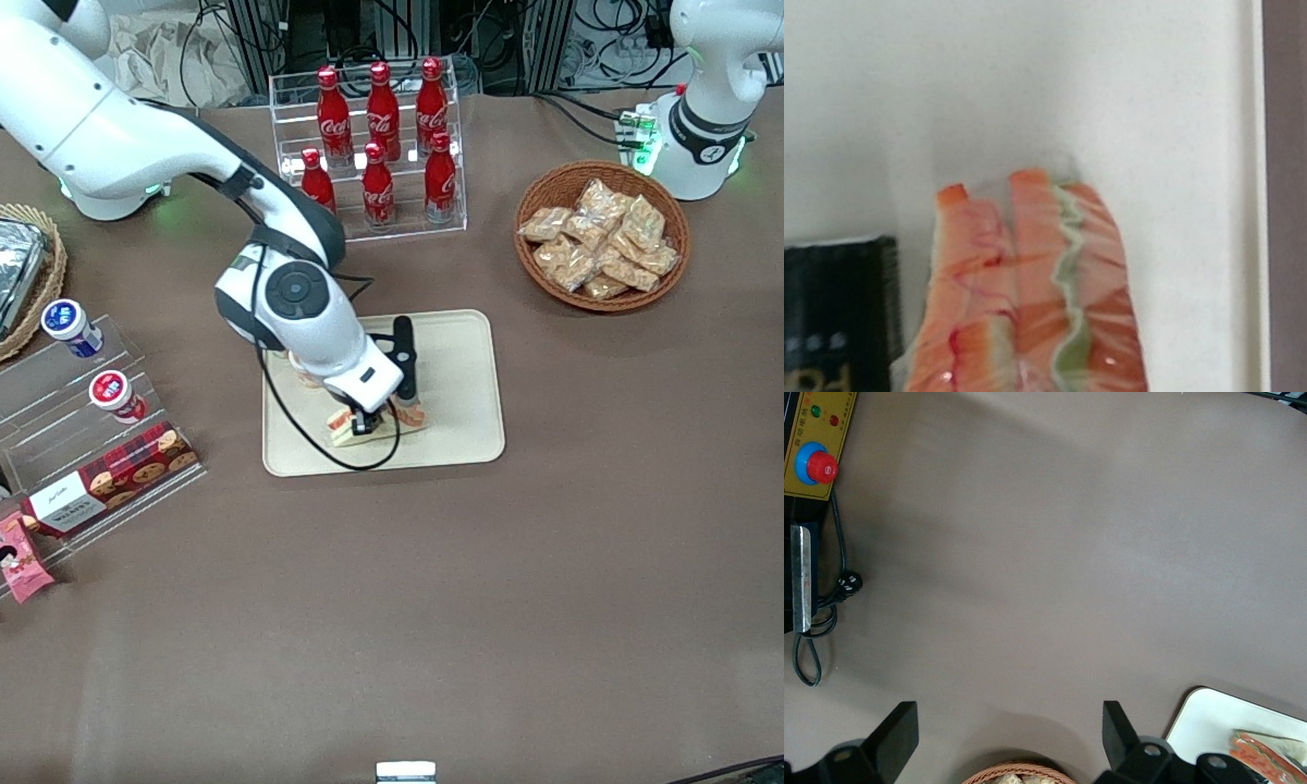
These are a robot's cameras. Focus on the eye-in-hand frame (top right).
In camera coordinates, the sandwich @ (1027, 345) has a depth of 12.0 cm.
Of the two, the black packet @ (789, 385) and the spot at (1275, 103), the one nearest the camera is the black packet @ (789, 385).
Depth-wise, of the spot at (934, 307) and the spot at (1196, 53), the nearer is the spot at (934, 307).
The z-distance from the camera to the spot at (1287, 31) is 21.4 cm.
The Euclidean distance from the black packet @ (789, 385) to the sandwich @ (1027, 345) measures 9.6 cm.
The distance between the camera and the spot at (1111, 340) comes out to 12.4 cm.
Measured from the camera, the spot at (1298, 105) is 21.2 cm away.
